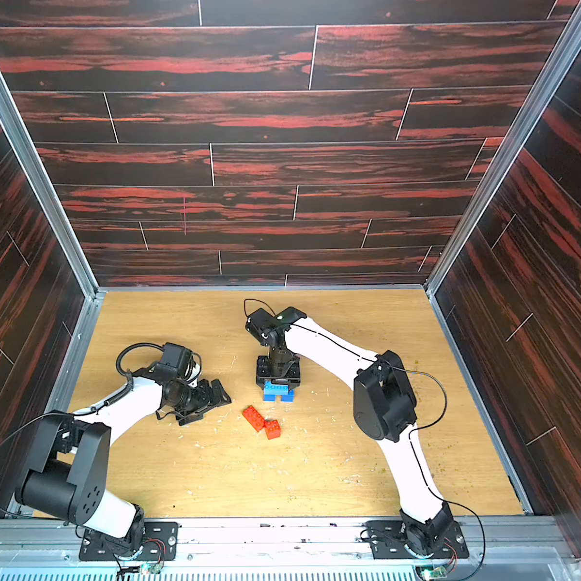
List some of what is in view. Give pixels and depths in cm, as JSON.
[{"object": "red 2x4 brick", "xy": [255, 420], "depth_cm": 91.0}, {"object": "red 2x2 brick", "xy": [273, 429], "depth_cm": 87.4}, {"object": "aluminium front rail", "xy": [313, 548], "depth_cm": 74.8}]
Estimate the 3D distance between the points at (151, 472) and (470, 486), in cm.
75.1
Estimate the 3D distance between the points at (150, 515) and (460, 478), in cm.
72.2
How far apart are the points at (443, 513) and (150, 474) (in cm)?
62.4
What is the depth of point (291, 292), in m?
1.234
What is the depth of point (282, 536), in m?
0.778
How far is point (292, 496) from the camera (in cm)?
81.5
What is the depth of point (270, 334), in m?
0.713
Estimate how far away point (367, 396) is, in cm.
55.2
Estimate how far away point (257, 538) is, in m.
0.770
